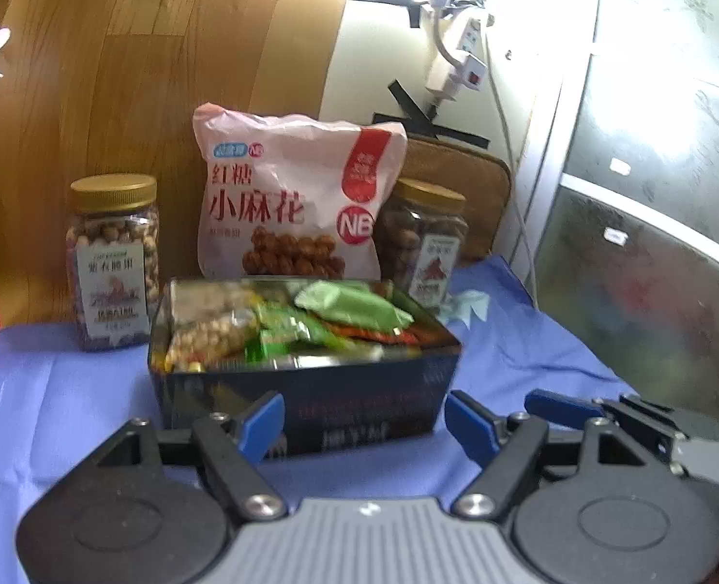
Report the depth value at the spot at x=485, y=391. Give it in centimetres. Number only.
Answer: 33.0
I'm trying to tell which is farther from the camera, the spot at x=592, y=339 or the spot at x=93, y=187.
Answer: spot at x=592, y=339
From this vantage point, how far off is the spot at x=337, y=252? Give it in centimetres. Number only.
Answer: 37.6
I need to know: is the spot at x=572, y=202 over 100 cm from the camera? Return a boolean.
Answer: False
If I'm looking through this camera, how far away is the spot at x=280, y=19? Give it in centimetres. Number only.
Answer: 31.0
